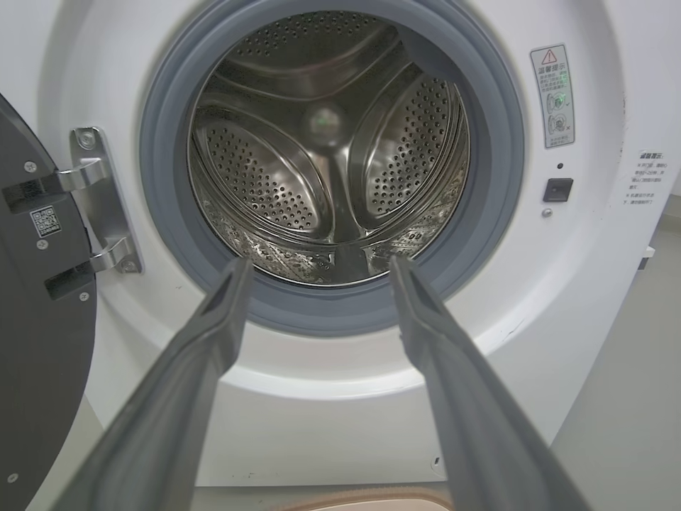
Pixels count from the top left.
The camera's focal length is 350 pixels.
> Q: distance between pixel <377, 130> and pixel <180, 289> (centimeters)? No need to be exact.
roughly 47 centimetres
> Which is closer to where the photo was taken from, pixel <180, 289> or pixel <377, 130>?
pixel <180, 289>
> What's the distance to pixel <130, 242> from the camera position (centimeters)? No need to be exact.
roughly 33 centimetres
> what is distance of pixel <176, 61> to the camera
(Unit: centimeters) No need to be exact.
roughly 26 centimetres
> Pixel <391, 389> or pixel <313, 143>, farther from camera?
pixel <313, 143>
